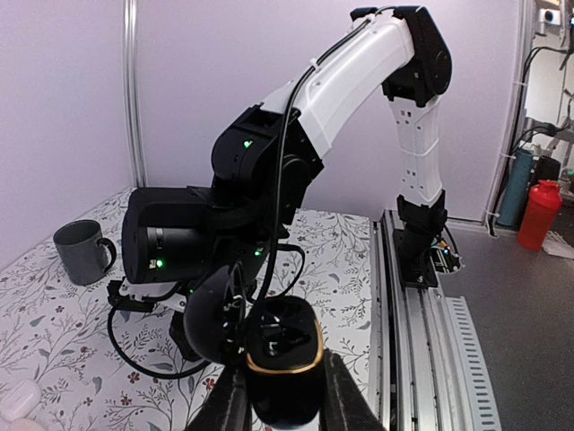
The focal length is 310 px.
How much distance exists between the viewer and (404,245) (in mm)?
550

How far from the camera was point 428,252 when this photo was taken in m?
0.545

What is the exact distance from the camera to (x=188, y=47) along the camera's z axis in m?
0.701

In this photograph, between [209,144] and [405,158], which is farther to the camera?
[209,144]

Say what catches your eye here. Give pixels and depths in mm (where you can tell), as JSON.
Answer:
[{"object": "white case", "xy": [19, 401]}, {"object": "black charging case", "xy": [282, 354], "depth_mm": 75}, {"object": "grey mug", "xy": [82, 251], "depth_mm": 415}]

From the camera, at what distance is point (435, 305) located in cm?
43.7

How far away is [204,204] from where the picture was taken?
215 mm

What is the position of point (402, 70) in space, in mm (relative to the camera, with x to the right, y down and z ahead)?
(141, -169, 322)

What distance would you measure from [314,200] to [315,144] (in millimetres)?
568

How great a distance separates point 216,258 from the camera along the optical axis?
0.232 m

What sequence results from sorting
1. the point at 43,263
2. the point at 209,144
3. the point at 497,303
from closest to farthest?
the point at 497,303 < the point at 43,263 < the point at 209,144

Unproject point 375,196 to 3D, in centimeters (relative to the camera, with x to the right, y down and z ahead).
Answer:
(23.3, -4.0, 76.1)

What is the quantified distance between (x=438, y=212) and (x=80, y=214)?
2.684 ft

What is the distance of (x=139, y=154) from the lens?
86.2cm

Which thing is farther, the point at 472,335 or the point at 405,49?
the point at 472,335

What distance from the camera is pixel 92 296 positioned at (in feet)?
1.393

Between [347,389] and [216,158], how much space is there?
21.6cm

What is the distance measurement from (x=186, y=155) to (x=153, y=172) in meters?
0.143
